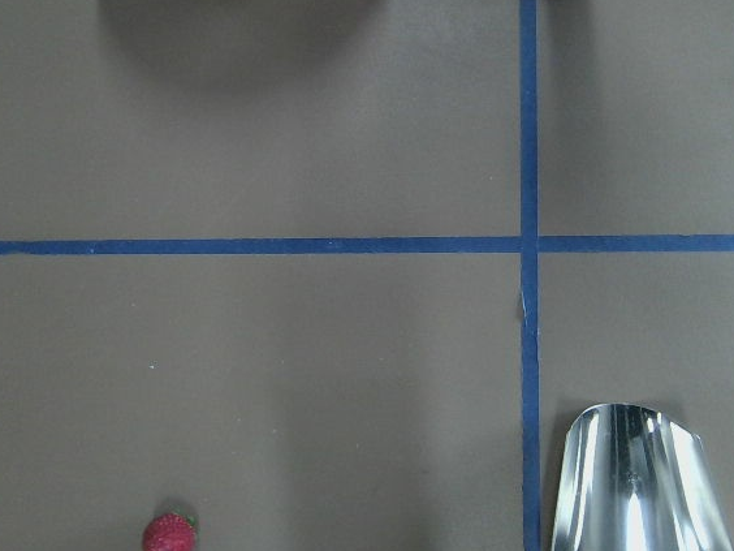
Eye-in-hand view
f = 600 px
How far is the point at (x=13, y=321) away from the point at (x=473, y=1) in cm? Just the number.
37.5
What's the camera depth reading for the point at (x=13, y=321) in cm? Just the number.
41.2
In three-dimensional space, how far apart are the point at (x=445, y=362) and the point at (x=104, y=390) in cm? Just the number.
22.6
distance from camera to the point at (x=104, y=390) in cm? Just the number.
40.1
